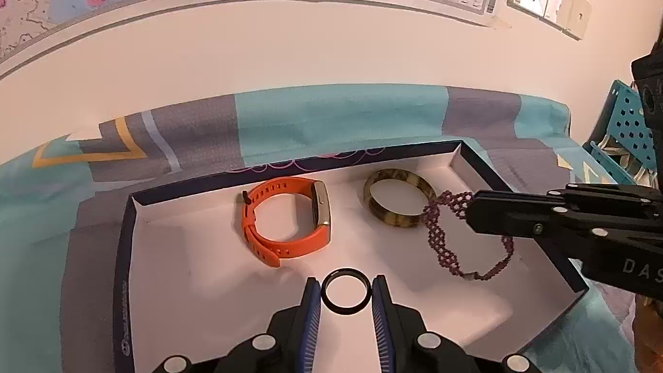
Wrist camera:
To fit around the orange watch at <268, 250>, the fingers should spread 6.0 centimeters.
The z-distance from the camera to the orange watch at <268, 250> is 17.3 centimeters.
